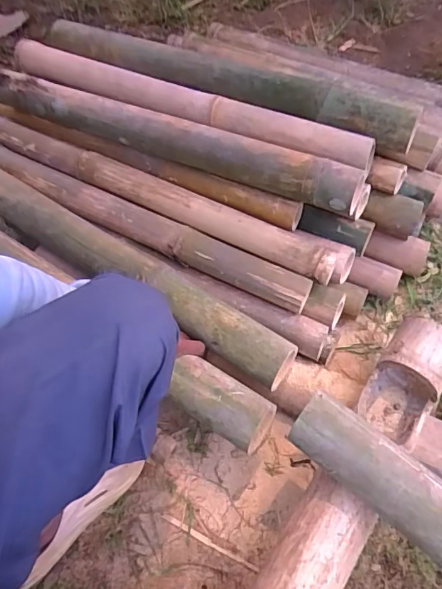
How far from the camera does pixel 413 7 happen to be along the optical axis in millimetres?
1368

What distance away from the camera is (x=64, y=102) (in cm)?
80.7

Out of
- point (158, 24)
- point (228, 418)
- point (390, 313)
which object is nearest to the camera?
point (228, 418)

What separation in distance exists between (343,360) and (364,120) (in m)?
0.387

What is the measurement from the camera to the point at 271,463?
722mm

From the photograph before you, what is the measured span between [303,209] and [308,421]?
1.188ft

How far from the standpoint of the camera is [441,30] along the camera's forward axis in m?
1.273

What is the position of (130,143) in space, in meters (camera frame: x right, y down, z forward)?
(-0.155, -0.259, 0.800)

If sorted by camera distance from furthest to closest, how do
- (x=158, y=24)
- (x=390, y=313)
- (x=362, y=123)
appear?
1. (x=158, y=24)
2. (x=390, y=313)
3. (x=362, y=123)

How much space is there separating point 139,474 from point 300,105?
0.625m

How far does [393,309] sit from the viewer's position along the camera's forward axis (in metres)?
0.854

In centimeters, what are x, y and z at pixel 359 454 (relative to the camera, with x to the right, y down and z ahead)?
(15.0, 17.4, 50.6)

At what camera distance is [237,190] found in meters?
0.753

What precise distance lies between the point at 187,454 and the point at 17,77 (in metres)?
0.727

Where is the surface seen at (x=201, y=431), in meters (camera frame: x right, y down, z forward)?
(-0.031, 0.217, 0.734)

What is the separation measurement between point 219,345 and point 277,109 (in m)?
0.392

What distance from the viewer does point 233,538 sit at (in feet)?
2.188

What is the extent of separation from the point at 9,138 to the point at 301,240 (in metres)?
0.579

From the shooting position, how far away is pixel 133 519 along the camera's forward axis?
67.6 centimetres

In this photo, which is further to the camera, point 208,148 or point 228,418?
point 208,148

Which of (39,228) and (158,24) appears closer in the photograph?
(39,228)

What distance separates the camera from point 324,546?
1.743ft

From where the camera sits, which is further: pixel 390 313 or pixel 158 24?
pixel 158 24
